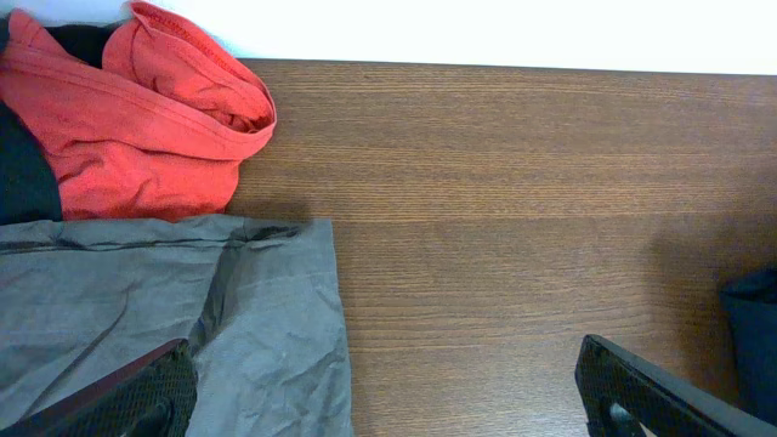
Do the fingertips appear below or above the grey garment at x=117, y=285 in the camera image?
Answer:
below
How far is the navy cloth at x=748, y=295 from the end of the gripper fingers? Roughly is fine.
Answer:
roughly 41 cm
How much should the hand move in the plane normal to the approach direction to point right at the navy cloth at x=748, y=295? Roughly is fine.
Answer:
right 32 cm, down 14 cm
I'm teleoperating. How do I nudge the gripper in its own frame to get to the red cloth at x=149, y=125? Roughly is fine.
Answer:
left 18 cm, up 1 cm, forward 22 cm
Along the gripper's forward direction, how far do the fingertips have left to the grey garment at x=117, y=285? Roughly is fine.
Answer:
roughly 14 cm
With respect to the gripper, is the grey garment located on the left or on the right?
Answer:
left
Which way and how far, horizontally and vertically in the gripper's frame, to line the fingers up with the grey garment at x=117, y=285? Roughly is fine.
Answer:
left 18 cm, down 8 cm
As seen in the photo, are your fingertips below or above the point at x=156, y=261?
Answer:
below
